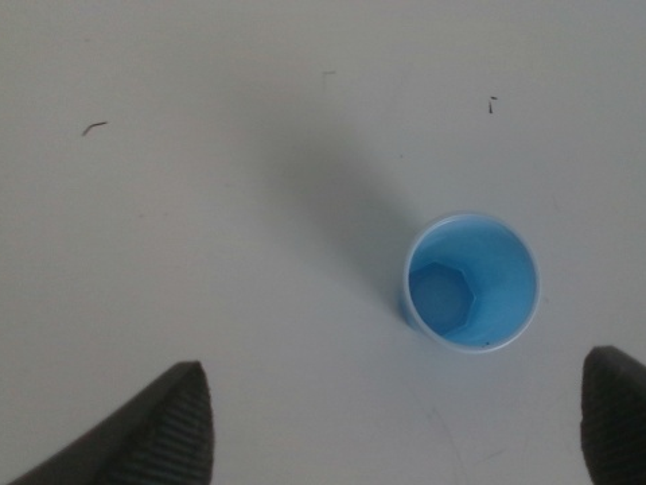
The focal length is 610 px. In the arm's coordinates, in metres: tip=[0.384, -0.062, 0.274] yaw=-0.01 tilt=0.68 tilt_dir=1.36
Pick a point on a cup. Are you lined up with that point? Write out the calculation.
Cup: at (473, 282)
Spot straight below the gripper: (330, 415)
Gap right in the picture: about 0.087 m
Gap up in the picture: about 0.074 m
Picture right, in the arm's axes = (cos(yaw), sin(yaw)) = (cos(-0.01), sin(-0.01)) = (1.000, -0.010)
Picture up, in the arm's axes = (-sin(yaw), cos(yaw)) = (0.010, 1.000)
Move = gap right * picture right + gap up * picture up = 0.087 * (1.000, -0.010) + 0.074 * (0.010, 1.000) = (0.088, 0.073) m
Goal = tip + move = (0.384, -0.062) + (0.088, 0.073) = (0.472, 0.011) m
Length of the move = sqrt(0.088^2 + 0.073^2) = 0.114 m
Lined up (within 0.02 m)? 0.114 >= 0.02, so no
